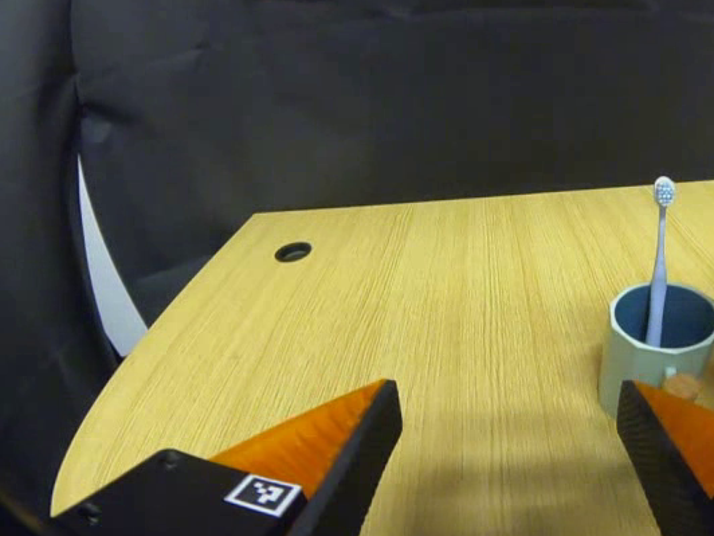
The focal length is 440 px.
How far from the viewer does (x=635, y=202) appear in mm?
515

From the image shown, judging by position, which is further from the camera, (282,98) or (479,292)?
(282,98)

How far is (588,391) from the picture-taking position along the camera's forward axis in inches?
11.55

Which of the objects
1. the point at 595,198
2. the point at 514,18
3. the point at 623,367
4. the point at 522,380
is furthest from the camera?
the point at 595,198

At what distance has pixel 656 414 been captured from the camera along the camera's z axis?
0.105m

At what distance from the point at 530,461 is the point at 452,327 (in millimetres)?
176

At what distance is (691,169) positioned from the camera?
20.12 inches

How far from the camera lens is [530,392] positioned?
312mm

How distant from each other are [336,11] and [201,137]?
0.338m

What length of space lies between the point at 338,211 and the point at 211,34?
15.62 inches

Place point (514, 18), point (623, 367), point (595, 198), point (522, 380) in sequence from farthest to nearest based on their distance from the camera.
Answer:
point (595, 198)
point (514, 18)
point (522, 380)
point (623, 367)

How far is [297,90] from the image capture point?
0.592m

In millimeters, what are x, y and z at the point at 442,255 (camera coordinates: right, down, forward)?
(106, -17, 522)

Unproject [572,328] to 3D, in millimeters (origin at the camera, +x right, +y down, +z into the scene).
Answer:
(196, 71, 360)

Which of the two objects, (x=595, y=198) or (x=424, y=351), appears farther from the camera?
(x=595, y=198)

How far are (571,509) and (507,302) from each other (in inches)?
9.90

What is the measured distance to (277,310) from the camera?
0.507m

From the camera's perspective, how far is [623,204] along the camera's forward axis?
516 millimetres

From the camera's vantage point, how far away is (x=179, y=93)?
2.101 ft

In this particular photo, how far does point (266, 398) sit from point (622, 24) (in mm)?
665

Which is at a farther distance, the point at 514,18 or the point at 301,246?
the point at 301,246

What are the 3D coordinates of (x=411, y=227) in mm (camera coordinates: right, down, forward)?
(78, -65, 605)

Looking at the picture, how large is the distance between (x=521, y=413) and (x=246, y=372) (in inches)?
10.65
